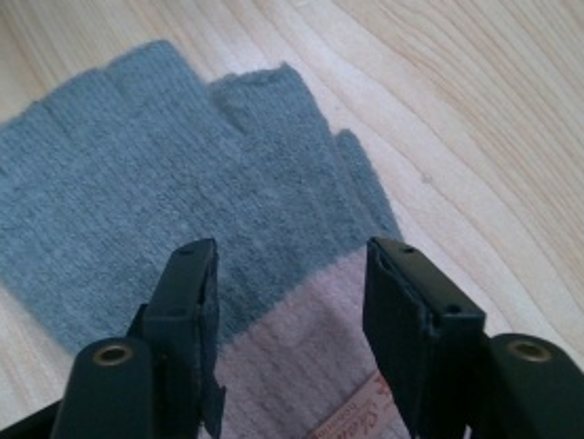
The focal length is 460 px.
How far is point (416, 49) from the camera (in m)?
0.175
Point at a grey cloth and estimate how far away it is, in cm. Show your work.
Location: (148, 163)
Edge pixels: (13, 292), (315, 107)
Span in the image = sqrt((315 - 13)^2 + (292 - 107)^2) = 354 px
Physical span: about 11.4 cm
Distance from the camera = focal length * physical span / span in the image = 460 * 11.4 / 354 = 14.8 cm
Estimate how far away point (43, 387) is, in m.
0.135
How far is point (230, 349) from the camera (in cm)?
14.3
